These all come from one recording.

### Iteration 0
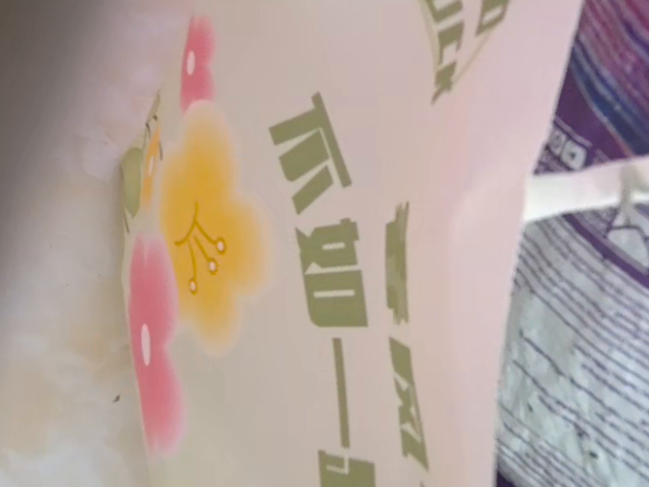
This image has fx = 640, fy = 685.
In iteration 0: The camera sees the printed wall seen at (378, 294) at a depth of 0.111 m.

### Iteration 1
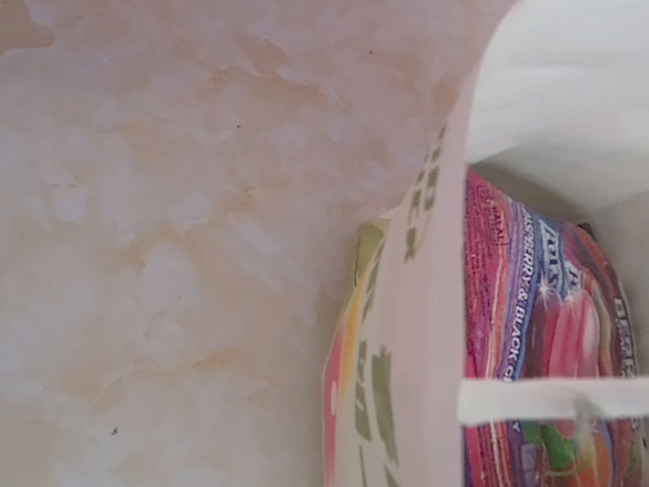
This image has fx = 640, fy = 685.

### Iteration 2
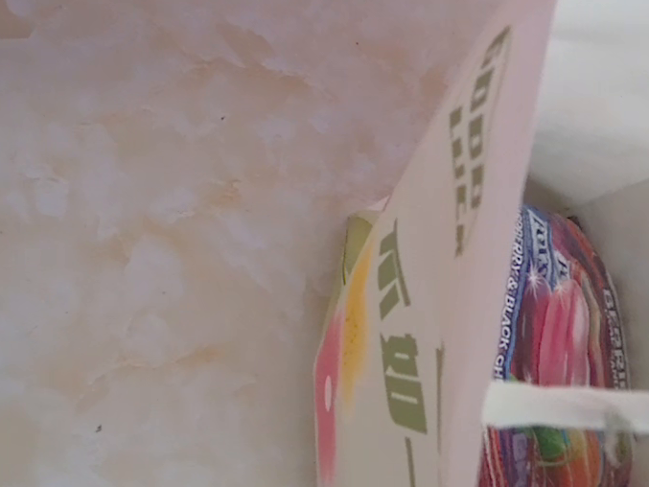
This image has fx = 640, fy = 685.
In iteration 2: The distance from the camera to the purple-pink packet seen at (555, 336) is 0.237 m.

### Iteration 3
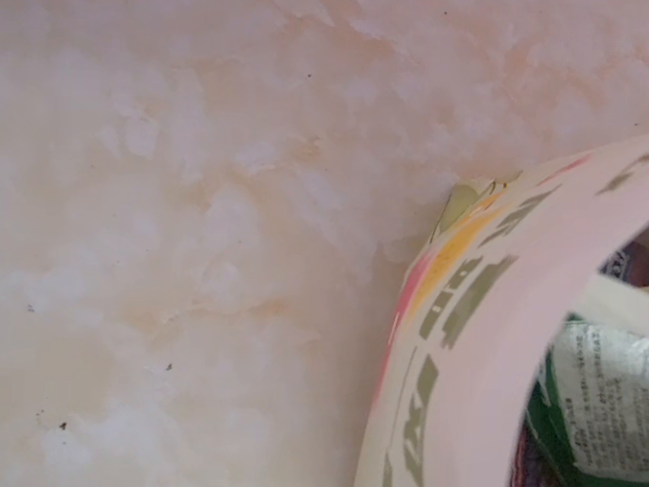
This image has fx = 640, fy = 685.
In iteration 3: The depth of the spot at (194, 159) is 0.318 m.
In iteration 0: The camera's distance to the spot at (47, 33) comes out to 0.301 m.
